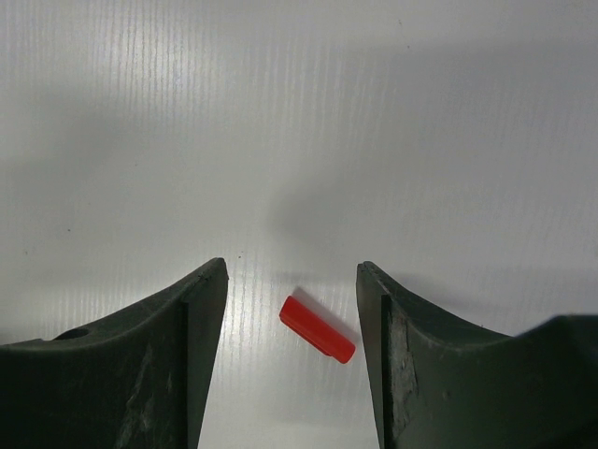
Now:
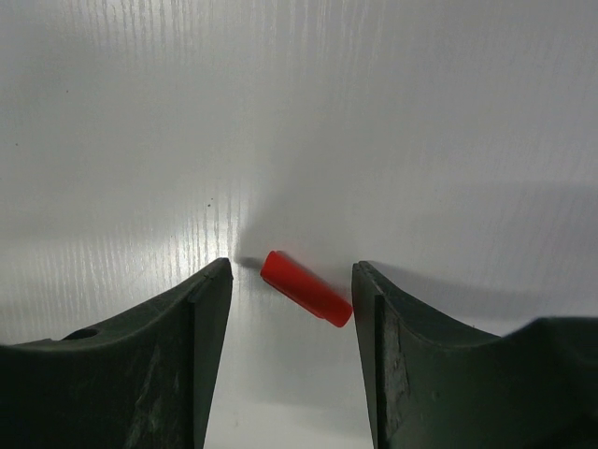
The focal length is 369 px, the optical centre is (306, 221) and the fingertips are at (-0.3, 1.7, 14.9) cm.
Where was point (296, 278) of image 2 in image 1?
[309, 319]
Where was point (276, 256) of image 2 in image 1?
[292, 300]
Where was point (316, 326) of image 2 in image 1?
[323, 365]
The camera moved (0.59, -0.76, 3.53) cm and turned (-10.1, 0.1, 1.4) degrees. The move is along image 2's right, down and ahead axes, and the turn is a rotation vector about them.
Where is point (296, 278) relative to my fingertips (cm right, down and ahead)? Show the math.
Match in image 1: (309, 319)
Lens distortion: small
Without the rotation = (309, 319) rotated by (10.1, -0.1, -1.4) degrees = (310, 252)
Disparity in y = 252 − 278 = -26 px
Pixels from centre = 252 − 221 = 31 px
Depth = (focal length × move down − pixels from centre × move ahead) / disparity = (369 × (-0.76) − 31 × 3.53) / (-26) = (-280.44 − 109.43) / (-26) = -389.87 / (-26) = 15.0 cm
Right of the camera = (x − centre x) × depth / focal length = (296 − 306) × 15.0 / 369 = -0.4 cm
Down from the camera = (y − centre y) × depth / focal length = (278 − 221) × 15.0 / 369 = 2.3 cm
From the fingertips = (right, down, depth) − fingertips = (-0.4, 2.3, 15.0) − (-0.3, 1.7, 14.9) = (-0.1, 0.6, 0.1) cm
Between the fingers? yes
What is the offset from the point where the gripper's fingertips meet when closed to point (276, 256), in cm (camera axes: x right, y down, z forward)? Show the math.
Match in image 1: (292, 300)
Lens distortion: small
Without the rotation = (292, 300) rotated by (10.1, -0.1, -1.4) degrees = (293, 234)
Disparity in y = 234 − 256 = -22 px
Pixels from centre = 234 − 221 = 13 px
Depth = (focal length × move down − pixels from centre × move ahead) / disparity = (369 × (-0.76) − 13 × 3.53) / (-22) = (-280.44 − 45.89) / (-22) = -326.33 / (-22) = 14.8 cm
Right of the camera = (x − centre x) × depth / focal length = (276 − 306) × 14.8 / 369 = -1.2 cm
Down from the camera = (y − centre y) × depth / focal length = (256 − 221) × 14.8 / 369 = 1.4 cm
From the fingertips = (right, down, depth) − fingertips = (-1.2, 1.4, 14.8) − (-0.3, 1.7, 14.9) = (-0.9, -0.3, -0.1) cm
Between the fingers? yes
